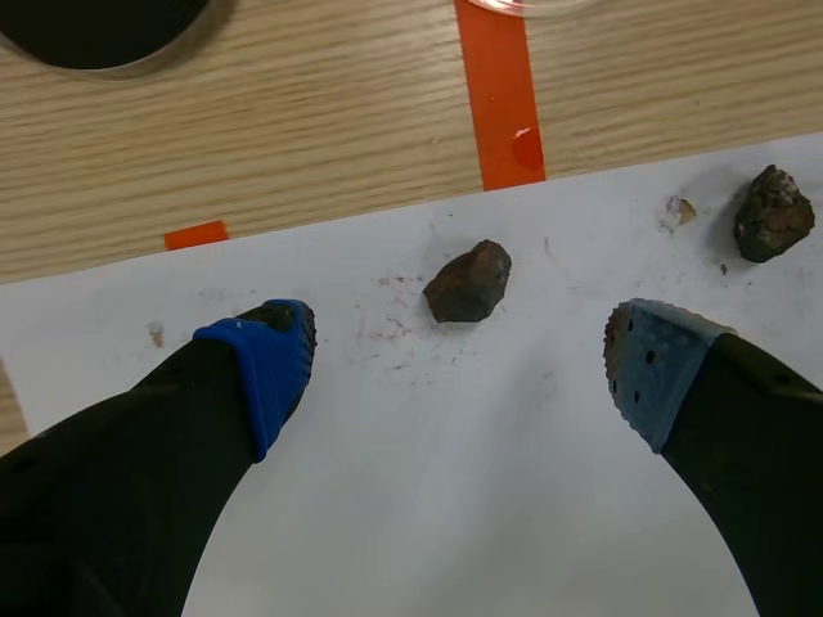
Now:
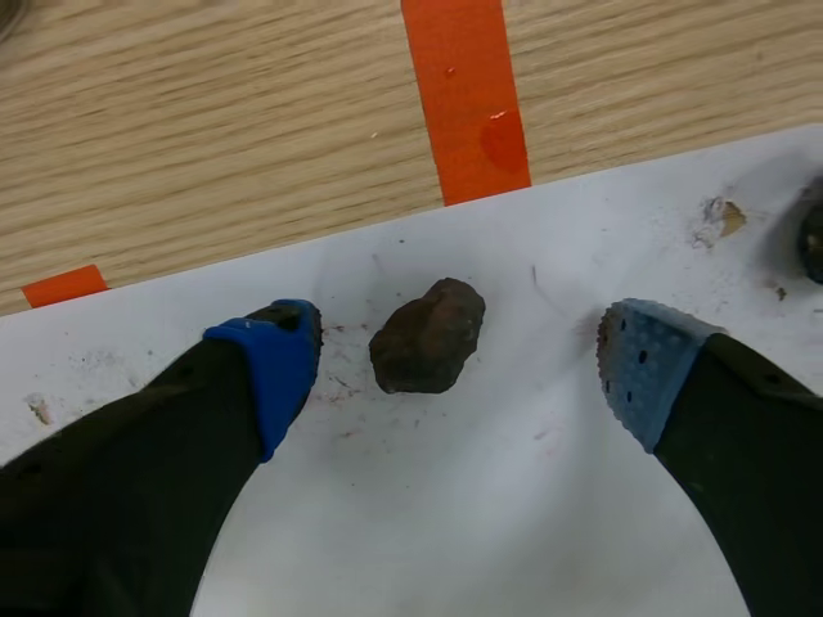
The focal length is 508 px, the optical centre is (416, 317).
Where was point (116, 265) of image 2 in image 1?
[239, 221]
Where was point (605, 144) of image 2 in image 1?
[596, 154]
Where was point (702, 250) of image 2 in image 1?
[666, 233]
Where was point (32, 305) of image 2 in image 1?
[167, 248]
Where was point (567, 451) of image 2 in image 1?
[568, 390]
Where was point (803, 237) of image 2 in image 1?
[736, 226]
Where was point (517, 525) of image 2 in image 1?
[527, 455]
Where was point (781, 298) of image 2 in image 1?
[724, 273]
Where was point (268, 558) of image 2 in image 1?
[320, 478]
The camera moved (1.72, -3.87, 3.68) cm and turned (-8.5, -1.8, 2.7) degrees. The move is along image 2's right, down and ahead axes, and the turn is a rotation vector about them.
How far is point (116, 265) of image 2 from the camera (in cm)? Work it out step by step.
Match in image 1: (239, 221)
Lens distortion: small
With the camera's turn undone = (239, 221) rotated by (8.5, 1.8, -2.7) degrees = (244, 150)
Disparity in x = 244 - 116 = 128 px
Pixels from centre = 244 - 416 = -172 px
Depth = (focal length * move right - pixels from centre * move ahead) / disparity = (508 * 1.72 - (-172) * 3.68) / 128 = (873.76 - (-632.96)) / 128 = 1506.72 / 128 = 11.8 cm
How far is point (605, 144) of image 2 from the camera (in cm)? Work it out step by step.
Match in image 1: (596, 154)
Lens distortion: small
With the camera's turn undone = (596, 154) rotated by (8.5, 1.8, -2.7) degrees = (616, 54)
Disparity in y = 54 - 144 = -90 px
Pixels from centre = 54 - 317 = -263 px
Depth = (focal length * move down - pixels from centre * move ahead) / disparity = (508 * (-3.87) - (-263) * 3.68) / (-90) = (-1965.96 - (-967.84)) / (-90) = -998.12 / (-90) = 11.1 cm
